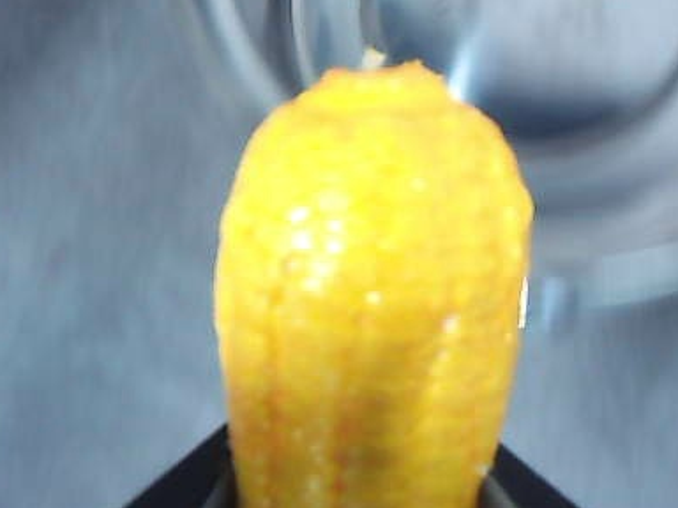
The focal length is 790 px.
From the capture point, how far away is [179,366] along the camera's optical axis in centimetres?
37.3

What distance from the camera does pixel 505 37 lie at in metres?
0.350

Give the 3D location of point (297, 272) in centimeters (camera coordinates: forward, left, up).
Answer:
(9.2, 0.5, -0.2)

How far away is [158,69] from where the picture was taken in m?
0.388

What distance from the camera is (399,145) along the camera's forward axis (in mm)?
94

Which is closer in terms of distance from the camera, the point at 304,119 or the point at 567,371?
the point at 304,119

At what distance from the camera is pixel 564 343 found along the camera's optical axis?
343 millimetres

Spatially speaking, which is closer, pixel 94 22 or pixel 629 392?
pixel 629 392

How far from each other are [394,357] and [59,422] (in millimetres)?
326

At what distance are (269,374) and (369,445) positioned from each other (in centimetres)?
1.5

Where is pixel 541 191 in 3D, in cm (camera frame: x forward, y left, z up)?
(33.5, -8.5, 2.6)

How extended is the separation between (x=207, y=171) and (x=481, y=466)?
11.51 inches

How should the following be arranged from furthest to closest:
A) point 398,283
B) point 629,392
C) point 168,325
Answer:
point 168,325 → point 629,392 → point 398,283

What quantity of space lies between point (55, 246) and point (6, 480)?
114 mm

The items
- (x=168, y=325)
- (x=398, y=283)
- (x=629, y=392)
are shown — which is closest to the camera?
(x=398, y=283)

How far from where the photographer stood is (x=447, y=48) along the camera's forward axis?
1.162ft

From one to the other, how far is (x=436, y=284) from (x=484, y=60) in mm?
279

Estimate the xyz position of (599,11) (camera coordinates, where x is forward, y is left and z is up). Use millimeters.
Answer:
(345, -112, 104)

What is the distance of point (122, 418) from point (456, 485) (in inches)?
11.85

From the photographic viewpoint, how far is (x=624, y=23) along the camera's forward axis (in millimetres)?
343

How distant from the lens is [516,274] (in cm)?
10.0

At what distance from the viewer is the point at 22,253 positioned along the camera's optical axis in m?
0.391

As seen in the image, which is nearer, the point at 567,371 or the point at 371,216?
the point at 371,216
